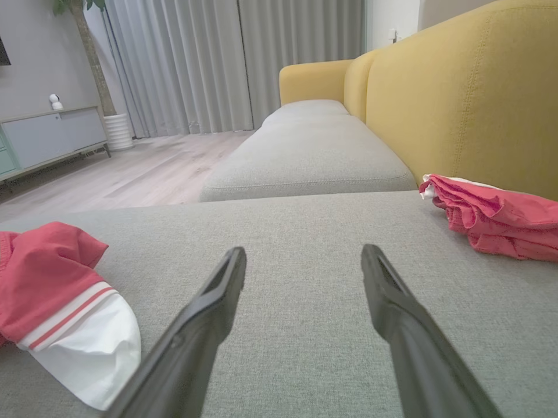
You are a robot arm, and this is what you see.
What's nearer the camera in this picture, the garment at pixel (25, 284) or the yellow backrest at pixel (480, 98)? It looks like the garment is nearer.
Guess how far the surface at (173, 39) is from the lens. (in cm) 362.5 cm from the camera.
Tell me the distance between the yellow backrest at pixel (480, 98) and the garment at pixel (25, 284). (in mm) It's about 697 mm.
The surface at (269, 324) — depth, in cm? That's 22.9 cm.
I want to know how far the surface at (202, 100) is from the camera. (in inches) Roughly 153.3 in.
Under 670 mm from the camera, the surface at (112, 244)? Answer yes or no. Yes
